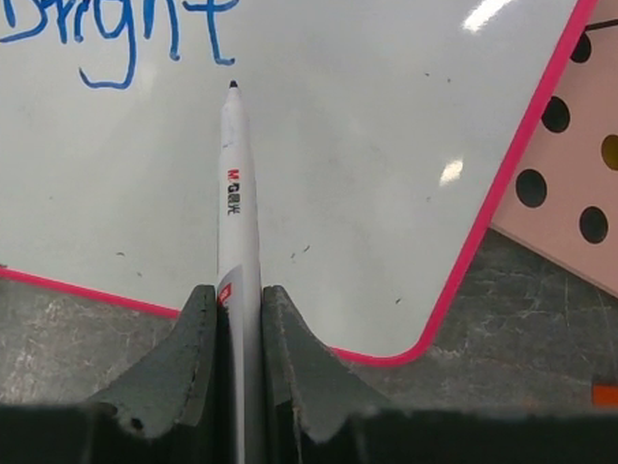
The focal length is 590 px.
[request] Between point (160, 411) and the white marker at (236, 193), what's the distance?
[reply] 0.083 m
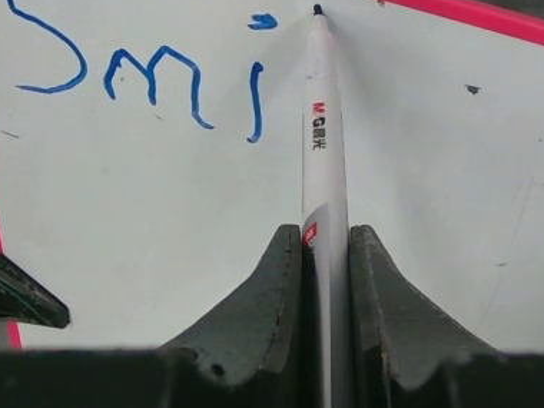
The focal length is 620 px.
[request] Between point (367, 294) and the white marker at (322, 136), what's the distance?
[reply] 0.058 m
